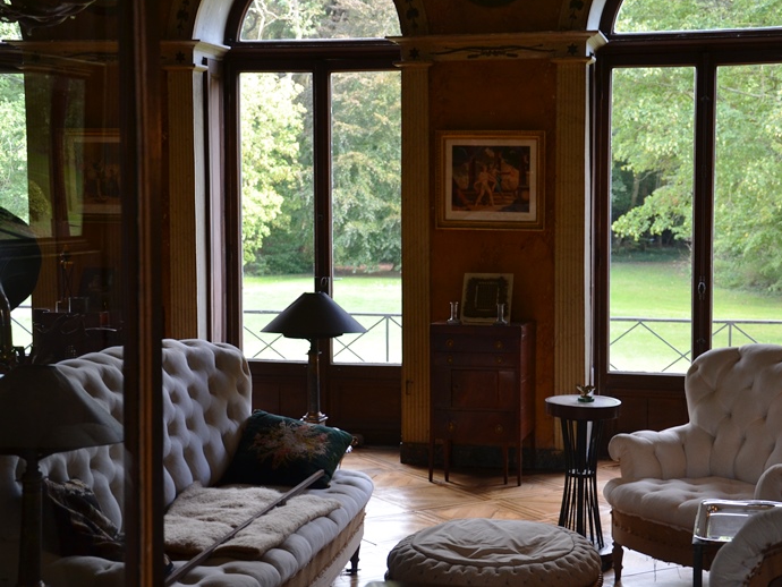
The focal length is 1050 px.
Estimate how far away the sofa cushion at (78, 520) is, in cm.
166.5
